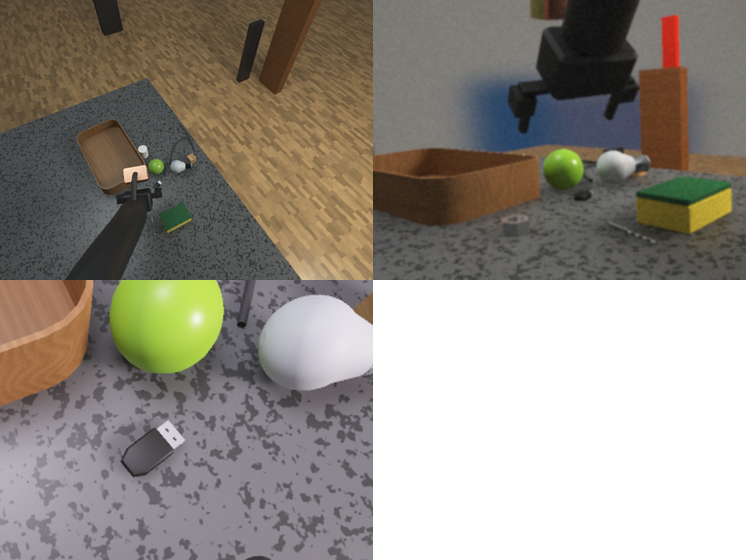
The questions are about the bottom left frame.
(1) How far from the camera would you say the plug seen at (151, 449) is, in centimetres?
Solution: 21.1 cm
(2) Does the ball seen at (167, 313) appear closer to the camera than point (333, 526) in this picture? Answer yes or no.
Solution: Yes
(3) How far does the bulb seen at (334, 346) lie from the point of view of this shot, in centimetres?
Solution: 21.7 cm
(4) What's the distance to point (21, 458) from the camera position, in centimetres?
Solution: 19.8 cm
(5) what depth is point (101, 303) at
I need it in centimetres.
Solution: 24.3 cm
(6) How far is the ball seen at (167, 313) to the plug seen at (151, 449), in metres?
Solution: 0.067 m
